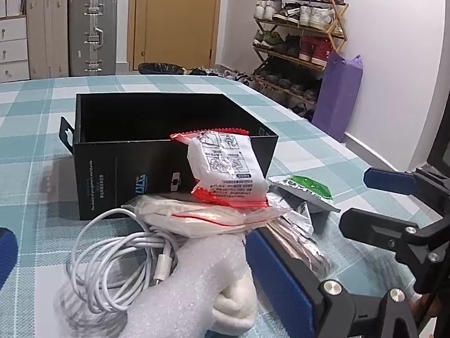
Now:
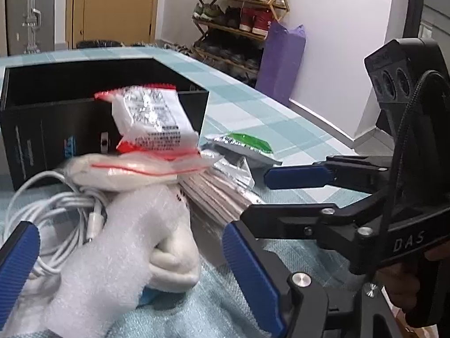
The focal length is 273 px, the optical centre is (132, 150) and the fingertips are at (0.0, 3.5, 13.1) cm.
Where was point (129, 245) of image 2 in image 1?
[199, 292]
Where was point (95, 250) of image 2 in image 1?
[165, 293]
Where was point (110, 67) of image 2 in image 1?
[181, 102]
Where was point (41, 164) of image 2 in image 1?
[111, 197]
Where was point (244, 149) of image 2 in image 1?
[306, 193]
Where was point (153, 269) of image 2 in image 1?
[216, 314]
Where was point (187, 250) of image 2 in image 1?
[249, 297]
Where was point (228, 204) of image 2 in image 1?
[290, 254]
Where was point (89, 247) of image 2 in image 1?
[159, 289]
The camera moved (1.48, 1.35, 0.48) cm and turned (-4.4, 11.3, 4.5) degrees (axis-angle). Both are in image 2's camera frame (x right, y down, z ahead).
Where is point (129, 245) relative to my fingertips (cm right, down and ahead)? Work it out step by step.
Match in image 1: (199, 292)
Lens distortion: too large to triangulate
Depth by eye ≈ 12.4 cm
Right of the camera ≈ -0.2 cm
Down from the camera ≈ 4.5 cm
From the fingertips = (right, down, depth) - fingertips = (-0.2, 4.5, 12.4) - (0.0, 3.5, 13.1) = (-0.2, 1.0, -0.7) cm
Between the fingers? yes
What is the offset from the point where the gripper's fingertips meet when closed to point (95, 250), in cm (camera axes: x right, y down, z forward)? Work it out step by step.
Match in image 1: (165, 293)
Lens distortion: too large to triangulate
Depth by eye ≈ 12.3 cm
Right of the camera ≈ -1.8 cm
Down from the camera ≈ 4.8 cm
From the fingertips = (right, down, depth) - fingertips = (-1.8, 4.8, 12.3) - (0.0, 3.5, 13.1) = (-1.8, 1.3, -0.8) cm
Between the fingers? maybe
